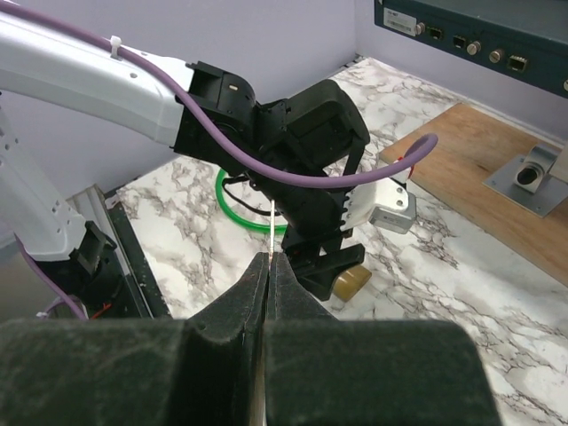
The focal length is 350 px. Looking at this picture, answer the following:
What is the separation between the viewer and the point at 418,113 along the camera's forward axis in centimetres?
72.5

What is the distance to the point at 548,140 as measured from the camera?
61.3 cm

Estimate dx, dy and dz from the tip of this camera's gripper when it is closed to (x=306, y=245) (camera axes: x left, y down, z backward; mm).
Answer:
(-28, 14, -232)

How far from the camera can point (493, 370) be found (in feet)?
1.332

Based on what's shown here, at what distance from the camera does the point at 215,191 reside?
68.2cm

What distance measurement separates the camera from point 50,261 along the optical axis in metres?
0.442

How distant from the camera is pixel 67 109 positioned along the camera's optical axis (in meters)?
0.643

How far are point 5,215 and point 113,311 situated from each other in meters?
0.221

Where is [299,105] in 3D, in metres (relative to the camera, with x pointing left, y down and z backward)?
(-0.011, -0.095, -0.300)

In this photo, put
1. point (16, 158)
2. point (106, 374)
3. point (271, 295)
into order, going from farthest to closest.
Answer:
point (16, 158)
point (271, 295)
point (106, 374)

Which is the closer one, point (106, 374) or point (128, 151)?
point (106, 374)

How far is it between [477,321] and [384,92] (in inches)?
21.38

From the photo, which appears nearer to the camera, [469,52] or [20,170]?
[469,52]

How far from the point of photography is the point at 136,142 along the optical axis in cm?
75.8

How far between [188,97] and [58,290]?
1.203ft

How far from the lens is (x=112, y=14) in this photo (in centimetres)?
59.5

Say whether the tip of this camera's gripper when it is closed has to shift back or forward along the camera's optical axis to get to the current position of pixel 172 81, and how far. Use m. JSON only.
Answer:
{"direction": "forward", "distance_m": 0.118}

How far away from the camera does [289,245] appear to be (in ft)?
1.281

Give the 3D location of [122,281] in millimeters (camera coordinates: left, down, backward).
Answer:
(268, 110, -569)

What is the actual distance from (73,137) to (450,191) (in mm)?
705

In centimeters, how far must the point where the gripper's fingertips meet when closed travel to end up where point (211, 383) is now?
10.1

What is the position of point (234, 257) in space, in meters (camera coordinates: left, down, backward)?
(0.085, 0.070, -0.574)

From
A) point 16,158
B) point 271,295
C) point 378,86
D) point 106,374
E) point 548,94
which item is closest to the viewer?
point 106,374

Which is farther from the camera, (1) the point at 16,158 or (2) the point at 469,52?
(1) the point at 16,158

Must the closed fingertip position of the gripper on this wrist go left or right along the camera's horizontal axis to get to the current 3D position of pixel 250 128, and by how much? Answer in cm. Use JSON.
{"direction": "left", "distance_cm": 2.3}

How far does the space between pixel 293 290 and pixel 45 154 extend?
752mm

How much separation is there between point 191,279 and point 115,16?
47.3 centimetres
